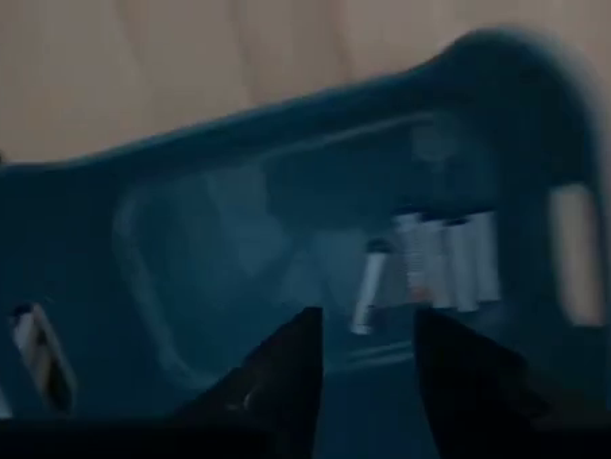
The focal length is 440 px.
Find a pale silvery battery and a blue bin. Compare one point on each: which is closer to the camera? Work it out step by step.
Pale silvery battery: pixel (457, 228), depth ≈ 19.3 cm
Blue bin: pixel (173, 238), depth ≈ 21.4 cm
Comparison: 19.3 < 21.4
Answer: pale silvery battery
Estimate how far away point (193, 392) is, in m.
0.23
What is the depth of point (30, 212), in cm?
16.4
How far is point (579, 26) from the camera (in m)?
0.17
